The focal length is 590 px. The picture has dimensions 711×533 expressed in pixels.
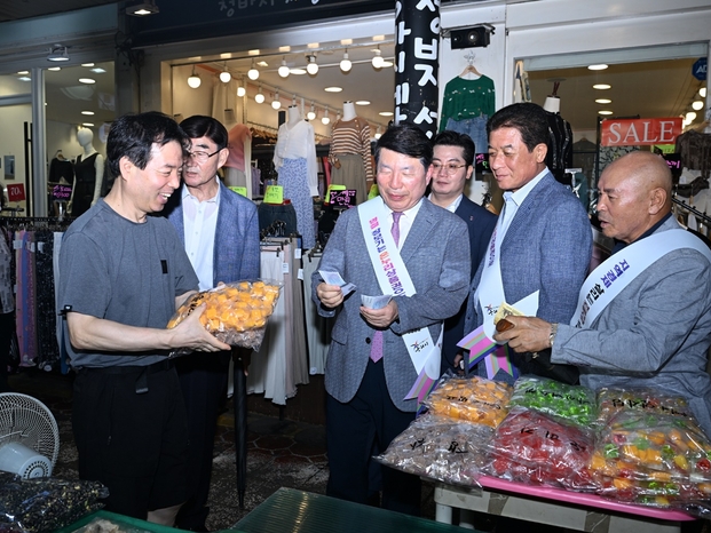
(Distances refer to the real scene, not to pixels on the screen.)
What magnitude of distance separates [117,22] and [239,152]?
95.3 inches

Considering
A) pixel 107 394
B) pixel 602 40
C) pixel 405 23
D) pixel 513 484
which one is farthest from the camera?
pixel 602 40

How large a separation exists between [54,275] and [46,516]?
434 centimetres

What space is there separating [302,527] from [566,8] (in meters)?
5.07

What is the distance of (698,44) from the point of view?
498cm

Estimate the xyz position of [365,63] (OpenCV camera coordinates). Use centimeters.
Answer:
(12, -239, 700)

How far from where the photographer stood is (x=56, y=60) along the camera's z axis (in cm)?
762

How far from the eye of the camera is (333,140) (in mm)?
6384

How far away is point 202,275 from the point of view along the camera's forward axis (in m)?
2.97

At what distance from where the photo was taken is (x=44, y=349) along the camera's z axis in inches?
213

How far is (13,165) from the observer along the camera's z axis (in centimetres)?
872

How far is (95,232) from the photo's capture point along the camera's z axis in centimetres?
193

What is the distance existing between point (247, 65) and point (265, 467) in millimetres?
5234

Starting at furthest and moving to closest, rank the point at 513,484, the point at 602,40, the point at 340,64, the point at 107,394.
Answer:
the point at 340,64 → the point at 602,40 → the point at 107,394 → the point at 513,484

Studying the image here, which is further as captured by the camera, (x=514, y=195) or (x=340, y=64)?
(x=340, y=64)

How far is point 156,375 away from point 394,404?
3.11 ft

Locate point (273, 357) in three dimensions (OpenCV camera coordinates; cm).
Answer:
(-64, 71, 461)

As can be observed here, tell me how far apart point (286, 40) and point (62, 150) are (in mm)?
3723

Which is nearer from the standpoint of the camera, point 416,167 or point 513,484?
point 513,484

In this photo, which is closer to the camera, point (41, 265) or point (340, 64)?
point (41, 265)

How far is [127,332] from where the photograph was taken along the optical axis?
1877 mm

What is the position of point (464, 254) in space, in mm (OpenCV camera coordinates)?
(456, -50, 2502)

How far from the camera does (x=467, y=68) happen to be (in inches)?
214
